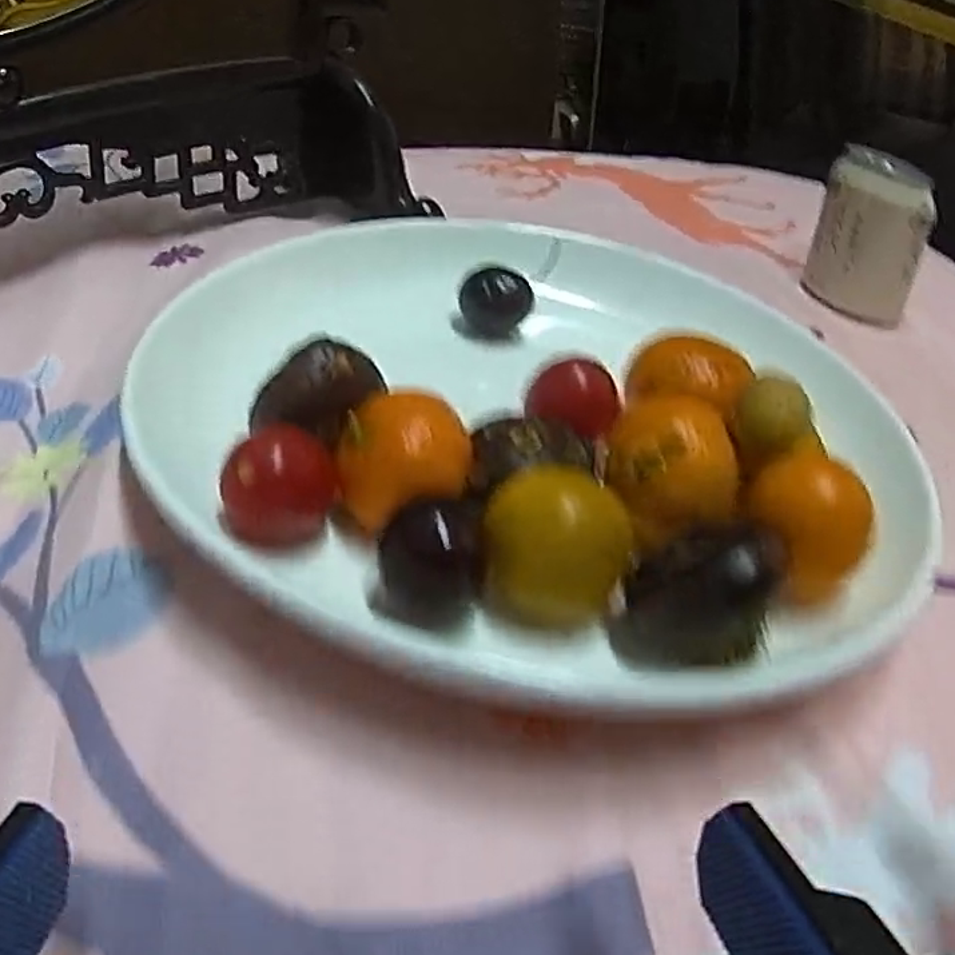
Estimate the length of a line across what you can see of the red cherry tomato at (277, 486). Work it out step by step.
True span ~ 2.8 cm
Endpoints: (226, 464), (330, 510)
Span in the image = sqrt((330 - 226)**2 + (510 - 464)**2) = 114 px
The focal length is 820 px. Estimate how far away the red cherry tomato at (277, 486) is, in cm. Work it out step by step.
Distance from the camera = focal length * true span / span in the image = 820 * 2.8 / 114 = 20.1 cm
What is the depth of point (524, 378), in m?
0.29
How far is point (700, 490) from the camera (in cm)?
20.0
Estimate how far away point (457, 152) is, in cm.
51.8
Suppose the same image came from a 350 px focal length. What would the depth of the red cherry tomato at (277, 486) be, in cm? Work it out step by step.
Distance from the camera = focal length * true span / span in the image = 350 * 2.8 / 114 = 8.6 cm
